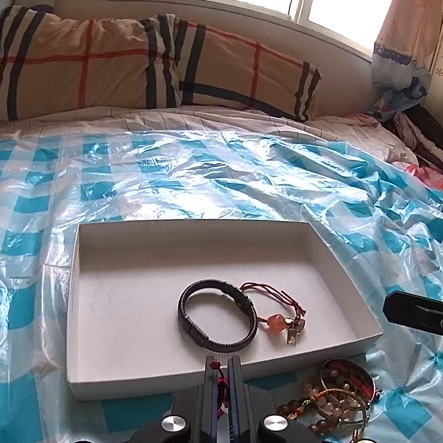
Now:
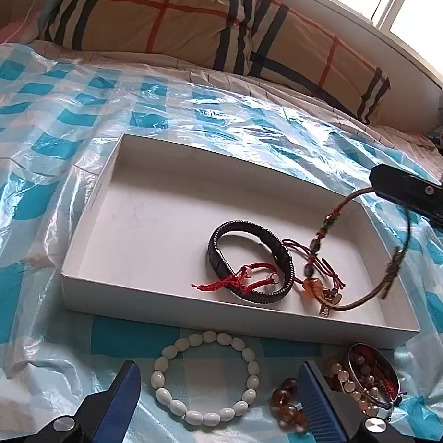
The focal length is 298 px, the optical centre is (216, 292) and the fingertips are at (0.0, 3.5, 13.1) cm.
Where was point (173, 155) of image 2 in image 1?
[128, 231]
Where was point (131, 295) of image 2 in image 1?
[127, 384]
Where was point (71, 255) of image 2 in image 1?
[70, 360]
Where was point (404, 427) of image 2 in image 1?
[384, 421]
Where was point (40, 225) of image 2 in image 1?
[34, 332]
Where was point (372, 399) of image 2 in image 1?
[347, 406]
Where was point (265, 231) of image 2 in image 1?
[224, 283]
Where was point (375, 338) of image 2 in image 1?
[343, 352]
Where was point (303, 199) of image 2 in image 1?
[255, 237]
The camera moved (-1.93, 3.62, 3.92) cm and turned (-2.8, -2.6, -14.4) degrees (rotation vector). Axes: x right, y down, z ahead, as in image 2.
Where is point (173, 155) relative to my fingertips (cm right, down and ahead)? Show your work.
Match in image 1: (128, 231)
Lens distortion: too large to triangulate
Estimated depth ≈ 27.9 cm
Right of the camera ≈ -4.4 cm
Down from the camera ≈ -14.0 cm
Offset = (right, down, depth) − fingertips = (-4.4, -14.0, 27.9) − (0.0, 3.5, 13.1) = (-4.4, -17.5, 14.8) cm
If I closed now, would that point be between the fingertips? no
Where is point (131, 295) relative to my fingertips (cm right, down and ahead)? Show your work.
Match in image 1: (127, 384)
Lens distortion: too large to triangulate
Estimated depth ≈ 16.4 cm
Right of the camera = (x − centre x) × depth / focal length = (131 − 216) × 16.4 / 298 = -4.7 cm
Down from the camera = (y − centre y) × depth / focal length = (295 − 292) × 16.4 / 298 = 0.2 cm
Offset = (right, down, depth) − fingertips = (-4.7, 0.2, 16.4) − (0.0, 3.5, 13.1) = (-4.7, -3.3, 3.3) cm
If I closed now, would that point be between the fingertips? no
